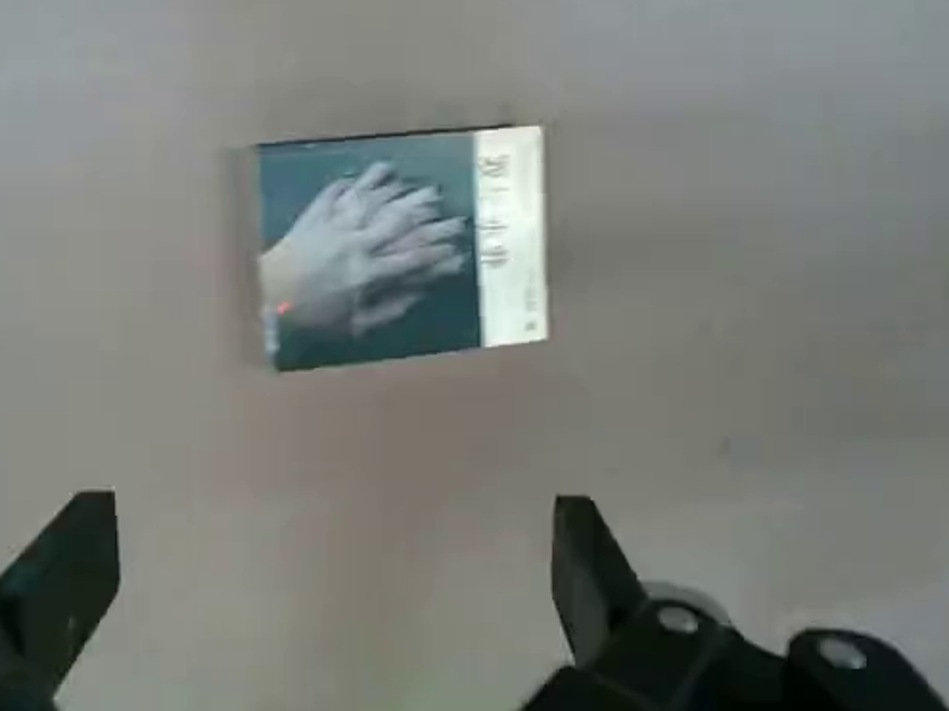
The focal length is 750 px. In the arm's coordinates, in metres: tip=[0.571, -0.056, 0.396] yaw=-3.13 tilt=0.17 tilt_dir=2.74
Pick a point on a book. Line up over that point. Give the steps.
Book: pixel (403, 244)
Going straight down, the gripper lands at: (290, 236)
Offset right in the image ≈ 0.081 m
Offset up in the image ≈ -0.010 m
Image right, in the arm's axes = (cos(yaw), sin(yaw)) = (cos(-3.13), sin(-3.13)) = (-1.000, -0.012)
Image up, in the arm's axes = (-sin(yaw), cos(yaw)) = (0.012, -1.000)
Move = offset right × image right + offset up × image up = 0.081 × (-1.000, -0.012) + (-0.010) × (0.012, -1.000) = (-0.081, 0.009) m
Goal = tip + move = (0.571, -0.056) + (-0.081, 0.009) = (0.490, -0.047) m
Distance to move = √((-0.081)² + 0.009²) = 0.081 m
Lined up already (within 0.02 m)? 0.081 ≥ 0.02, so no
